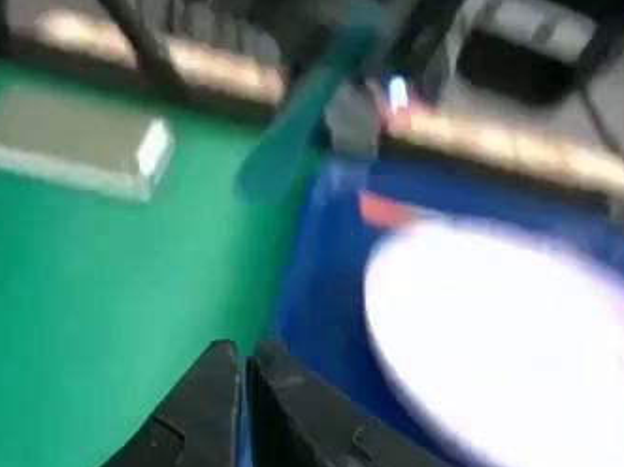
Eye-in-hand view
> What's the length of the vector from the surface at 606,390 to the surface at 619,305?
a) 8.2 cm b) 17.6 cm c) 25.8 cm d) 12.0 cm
a
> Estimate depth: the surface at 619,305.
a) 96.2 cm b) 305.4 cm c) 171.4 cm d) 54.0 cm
d
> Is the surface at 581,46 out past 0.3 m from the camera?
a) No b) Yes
a
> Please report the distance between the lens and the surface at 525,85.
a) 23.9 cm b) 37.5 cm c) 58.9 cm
a
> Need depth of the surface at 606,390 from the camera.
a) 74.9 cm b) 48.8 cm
b
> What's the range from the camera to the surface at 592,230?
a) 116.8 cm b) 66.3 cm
b
